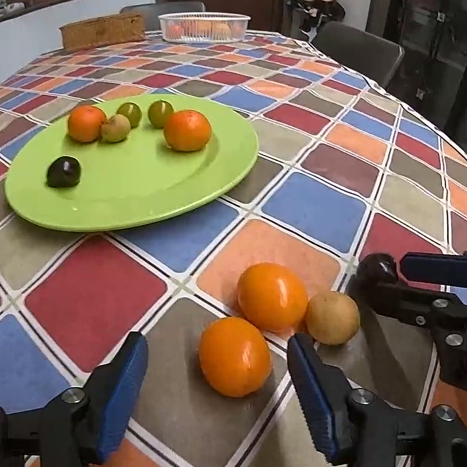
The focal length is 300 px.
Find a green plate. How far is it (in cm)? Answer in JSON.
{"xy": [134, 181], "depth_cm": 22.0}
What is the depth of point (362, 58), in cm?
53.7
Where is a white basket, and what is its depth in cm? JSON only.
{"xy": [180, 27], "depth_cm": 61.5}
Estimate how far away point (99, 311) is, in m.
0.155
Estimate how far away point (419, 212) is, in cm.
22.4
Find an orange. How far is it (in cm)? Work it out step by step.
Pixel: (235, 358)
Opposite edges: (201, 370), (266, 342)
Size in pixels = sqrt((266 - 201)**2 + (370 - 342)**2) = 71 px
True size ~ 2.9 cm
Depth = focal length * true size / size in pixels = 300 * 2.9 / 71 = 12.3 cm
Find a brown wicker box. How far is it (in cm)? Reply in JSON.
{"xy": [115, 29], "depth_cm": 64.9}
